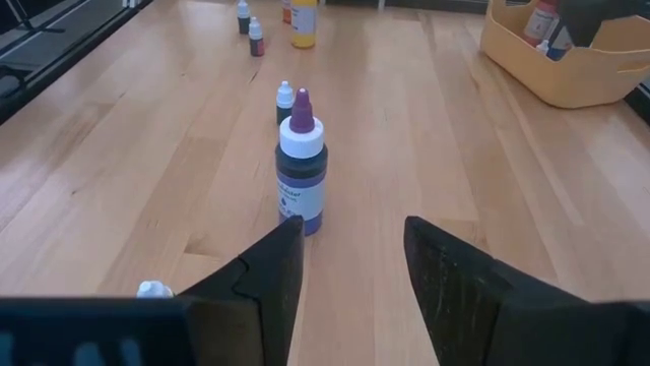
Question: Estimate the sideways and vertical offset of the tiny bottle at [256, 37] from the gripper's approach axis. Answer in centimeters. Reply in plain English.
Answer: In the gripper's frame, pointing the fingers straight at the tiny bottle at [256, 37] calls for a shift of 10.0 cm left and 8.0 cm up.

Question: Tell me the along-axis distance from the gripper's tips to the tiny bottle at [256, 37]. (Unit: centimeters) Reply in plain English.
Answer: The tiny bottle at [256, 37] lies ahead of the gripper tips, along the gripper axis, by 36.7 cm.

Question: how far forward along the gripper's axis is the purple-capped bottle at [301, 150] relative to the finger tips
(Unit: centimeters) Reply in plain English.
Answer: The axial distance from the jaws to the purple-capped bottle at [301, 150] is 9.6 cm.

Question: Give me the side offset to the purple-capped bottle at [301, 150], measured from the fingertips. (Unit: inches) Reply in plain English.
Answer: The left/right gap between the gripper fingers and the purple-capped bottle at [301, 150] measures 1.0 in left.

